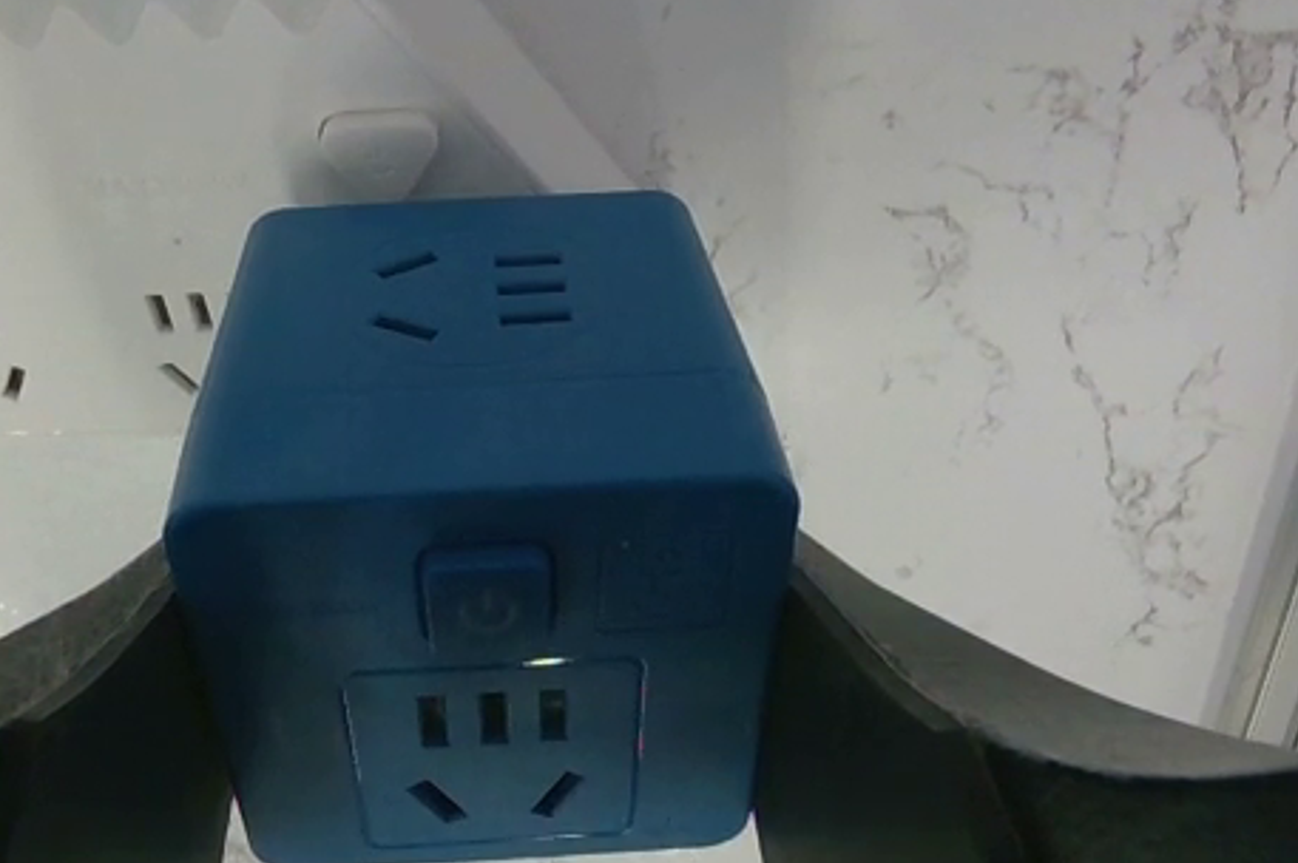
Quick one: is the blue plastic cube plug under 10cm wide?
yes

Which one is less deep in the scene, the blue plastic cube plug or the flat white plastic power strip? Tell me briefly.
The blue plastic cube plug is nearer.

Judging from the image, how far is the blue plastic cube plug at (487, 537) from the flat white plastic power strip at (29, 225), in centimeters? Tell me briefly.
roughly 9.6cm

